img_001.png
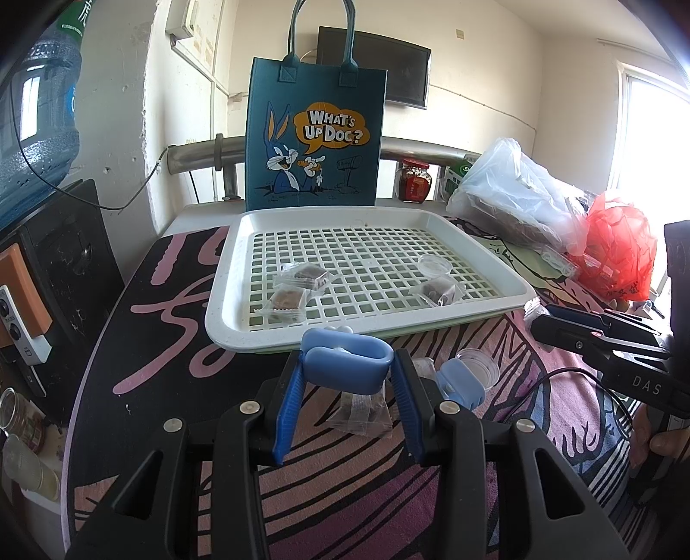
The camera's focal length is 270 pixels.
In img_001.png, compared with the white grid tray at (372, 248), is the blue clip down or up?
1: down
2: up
1
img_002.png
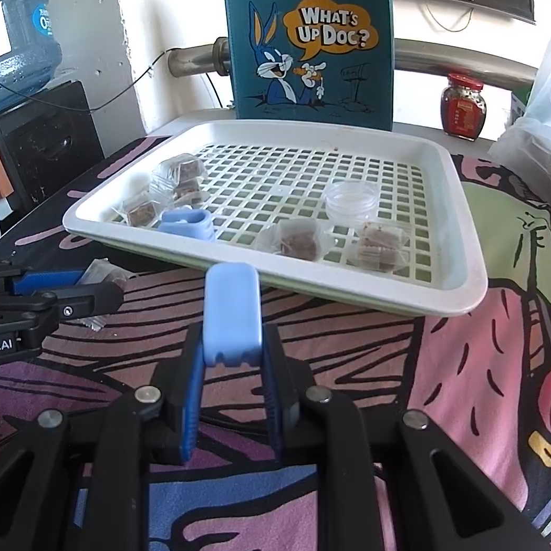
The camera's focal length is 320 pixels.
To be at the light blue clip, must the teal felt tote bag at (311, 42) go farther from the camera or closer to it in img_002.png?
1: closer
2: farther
1
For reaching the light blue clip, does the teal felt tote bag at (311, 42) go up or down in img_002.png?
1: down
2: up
1
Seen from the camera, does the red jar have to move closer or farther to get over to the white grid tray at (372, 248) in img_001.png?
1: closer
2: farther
1
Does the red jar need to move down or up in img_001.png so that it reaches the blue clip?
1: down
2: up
1
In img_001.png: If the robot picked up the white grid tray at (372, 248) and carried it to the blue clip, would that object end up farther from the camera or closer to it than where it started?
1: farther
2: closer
2
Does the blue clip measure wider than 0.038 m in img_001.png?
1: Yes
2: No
2
